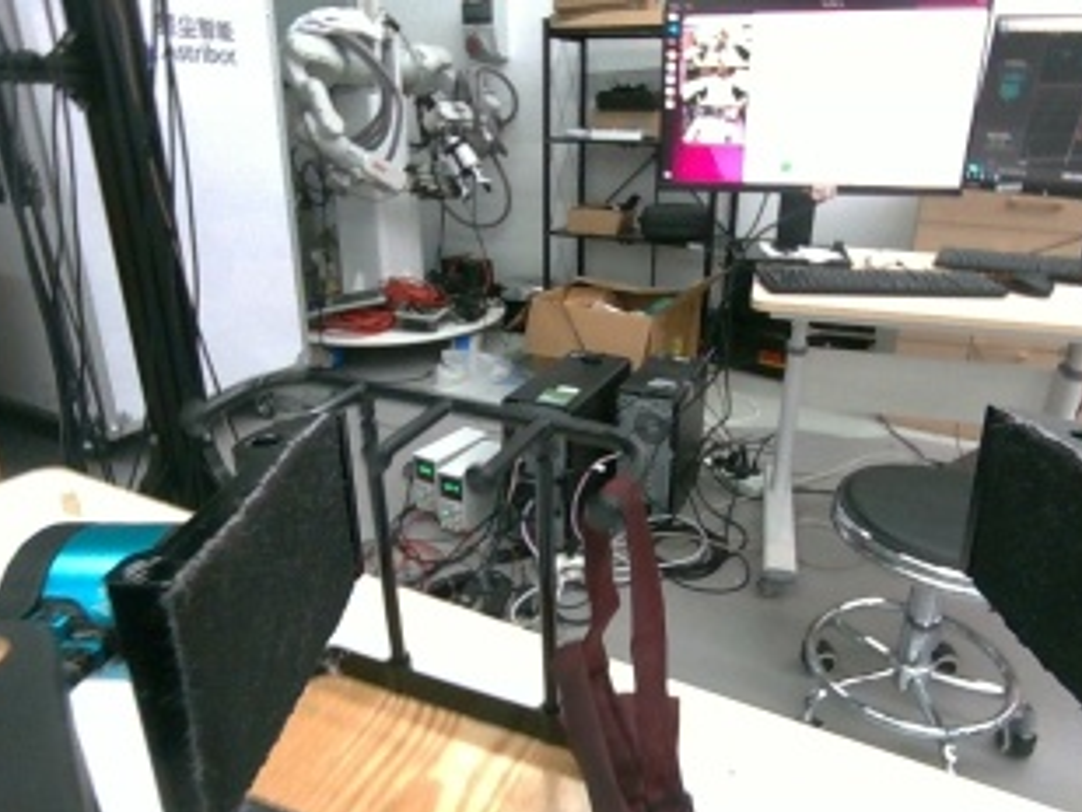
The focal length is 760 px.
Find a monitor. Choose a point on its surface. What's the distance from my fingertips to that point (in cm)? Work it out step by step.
Where the fingertips would meet: pixel (640, 463), depth ≈ 11.2 cm
Monitor: pixel (821, 92), depth ≈ 148.5 cm
Ahead = object depth − fingertip depth = 148.5 − 11.2 = 137.3 cm
Right of the fingertips ≈ 46.2 cm
Down from the fingertips ≈ -64.6 cm
Straight-line distance = √(ahead² + right² + down²) = √(137.3² + 46.2² + (-64.6)²) = 158.6 cm
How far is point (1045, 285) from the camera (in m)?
1.365
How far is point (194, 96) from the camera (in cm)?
198.0
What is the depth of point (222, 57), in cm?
202.3
